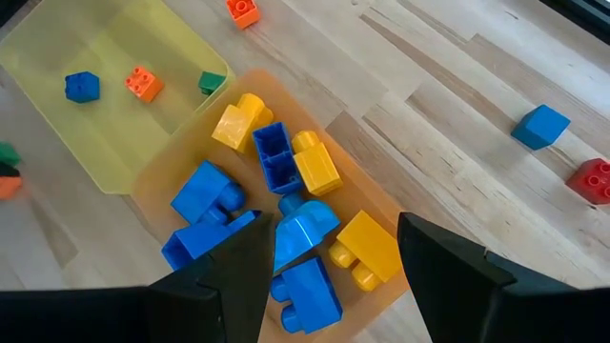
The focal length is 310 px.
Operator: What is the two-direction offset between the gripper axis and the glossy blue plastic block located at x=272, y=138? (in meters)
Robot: left: 0.051 meters / down: 0.023 meters
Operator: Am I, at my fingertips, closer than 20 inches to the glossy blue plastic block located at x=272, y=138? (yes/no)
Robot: yes
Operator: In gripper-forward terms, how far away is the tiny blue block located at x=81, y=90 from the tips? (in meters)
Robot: 0.310 meters
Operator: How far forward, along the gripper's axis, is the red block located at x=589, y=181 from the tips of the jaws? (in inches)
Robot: 6.8 inches
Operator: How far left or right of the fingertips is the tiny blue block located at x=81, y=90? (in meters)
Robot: left: 0.308 meters
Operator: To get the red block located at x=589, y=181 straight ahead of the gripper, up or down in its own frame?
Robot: down
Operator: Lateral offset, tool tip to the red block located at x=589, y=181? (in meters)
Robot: right: 0.252 meters
